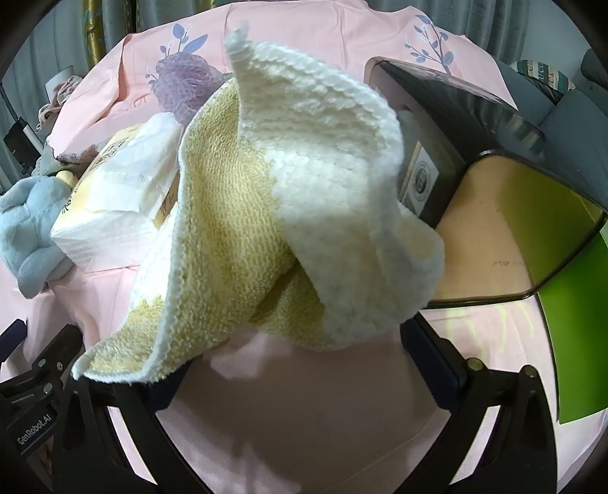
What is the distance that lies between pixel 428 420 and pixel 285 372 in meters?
0.071

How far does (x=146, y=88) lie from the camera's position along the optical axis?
1.072 feet

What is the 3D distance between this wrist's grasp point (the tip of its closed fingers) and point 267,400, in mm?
58

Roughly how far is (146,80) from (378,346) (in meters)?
0.634

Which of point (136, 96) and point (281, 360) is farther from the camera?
point (136, 96)

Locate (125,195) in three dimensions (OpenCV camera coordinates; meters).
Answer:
(-0.084, -0.025, 0.083)

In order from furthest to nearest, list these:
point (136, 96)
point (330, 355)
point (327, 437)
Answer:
point (136, 96) → point (330, 355) → point (327, 437)

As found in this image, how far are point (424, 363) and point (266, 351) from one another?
64mm

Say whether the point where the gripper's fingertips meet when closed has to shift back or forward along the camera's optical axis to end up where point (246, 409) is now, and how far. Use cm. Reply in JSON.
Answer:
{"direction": "back", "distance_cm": 5.4}

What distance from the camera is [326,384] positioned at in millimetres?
84

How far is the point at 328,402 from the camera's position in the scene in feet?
0.260

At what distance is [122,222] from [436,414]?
174 mm

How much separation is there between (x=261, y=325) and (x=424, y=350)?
68mm

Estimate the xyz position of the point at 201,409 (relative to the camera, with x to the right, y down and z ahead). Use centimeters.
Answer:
(-4.3, 6.7, 7.3)

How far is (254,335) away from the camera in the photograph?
0.095m

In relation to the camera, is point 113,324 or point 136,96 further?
point 136,96

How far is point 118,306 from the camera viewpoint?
0.095 m

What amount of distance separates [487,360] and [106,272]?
0.224 meters

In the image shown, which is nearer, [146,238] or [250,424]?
[250,424]

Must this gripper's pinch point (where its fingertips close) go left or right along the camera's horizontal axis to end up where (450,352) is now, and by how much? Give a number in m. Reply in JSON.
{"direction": "right", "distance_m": 0.050}

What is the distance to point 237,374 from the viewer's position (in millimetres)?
84

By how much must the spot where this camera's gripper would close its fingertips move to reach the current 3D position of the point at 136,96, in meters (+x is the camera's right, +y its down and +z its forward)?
(-0.343, -0.345, 0.174)

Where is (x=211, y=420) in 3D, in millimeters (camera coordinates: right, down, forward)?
(-38, 70, 71)

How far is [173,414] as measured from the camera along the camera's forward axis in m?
0.070

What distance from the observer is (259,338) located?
0.095 metres

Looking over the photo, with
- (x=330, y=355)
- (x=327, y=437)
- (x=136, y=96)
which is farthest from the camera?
(x=136, y=96)

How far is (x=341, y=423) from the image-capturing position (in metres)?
0.073
